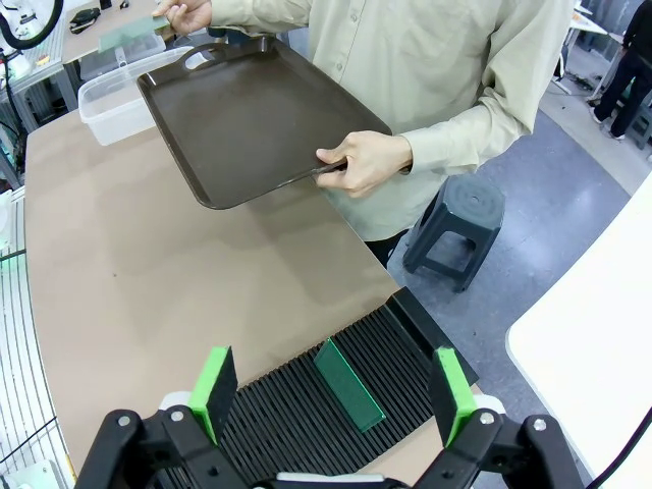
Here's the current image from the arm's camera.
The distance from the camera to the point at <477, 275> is 5.4 ft.
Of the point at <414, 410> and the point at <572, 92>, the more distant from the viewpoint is the point at <572, 92>.
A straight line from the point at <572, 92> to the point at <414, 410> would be 13.0 ft long.
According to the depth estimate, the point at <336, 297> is 1.9 ft from the camera.
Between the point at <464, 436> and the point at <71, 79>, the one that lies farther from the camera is the point at <71, 79>.
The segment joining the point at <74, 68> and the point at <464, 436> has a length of 8.4 ft.
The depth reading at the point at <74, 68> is 5.5 ft.
